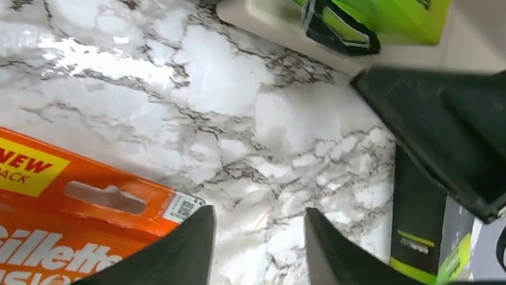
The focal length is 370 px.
Which side should I shove the orange pack at pixel (x=55, y=214) from, left or right, so it slides out of the frame across the more distant side edge?
=> Left.
Panning which way, left or right, would be a mistake if you want the orange pack at pixel (x=55, y=214) centred in the shot?
=> Right.
